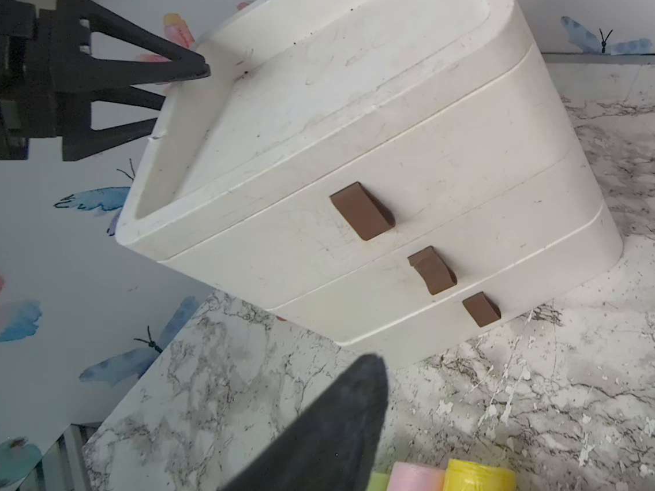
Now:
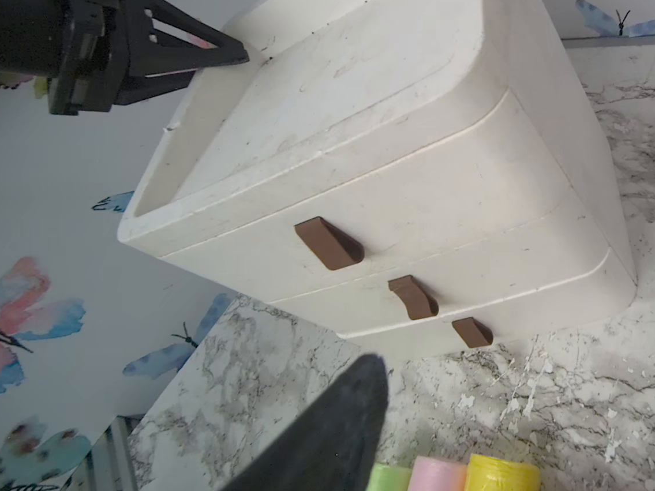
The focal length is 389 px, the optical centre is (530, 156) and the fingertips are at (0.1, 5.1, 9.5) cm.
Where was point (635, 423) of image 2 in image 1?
[608, 428]
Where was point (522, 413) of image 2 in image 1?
[500, 419]
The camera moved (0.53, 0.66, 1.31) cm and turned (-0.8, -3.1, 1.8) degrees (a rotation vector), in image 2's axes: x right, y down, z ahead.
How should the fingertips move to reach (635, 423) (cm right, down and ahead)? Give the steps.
Match in image 1: (608, 428)
Lens distortion: small
Corrected for the turn = (608, 428) rotated by (0.8, 3.1, -1.8) degrees = (638, 421)
Disparity in x = 638 - 635 = 3 px, too small to triangulate
Depth ≈ 27.9 cm
Right of the camera ≈ 7.5 cm
Down from the camera ≈ 17.9 cm
Offset = (right, down, depth) - fingertips = (7.5, 17.9, 27.9) - (0.1, 5.1, 9.5) = (7.4, 12.8, 18.4) cm
Between the fingers? no
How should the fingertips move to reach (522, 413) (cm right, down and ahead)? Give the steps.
Match in image 1: (500, 419)
Lens distortion: small
Corrected for the turn = (500, 419) rotated by (0.8, 3.1, -1.8) degrees = (529, 411)
Disparity in x = 529 - 522 = 7 px, too small to triangulate
Depth ≈ 31.6 cm
Right of the camera ≈ -0.7 cm
Down from the camera ≈ 19.5 cm
Offset = (right, down, depth) - fingertips = (-0.7, 19.5, 31.6) - (0.1, 5.1, 9.5) = (-0.8, 14.4, 22.1) cm
Between the fingers? no
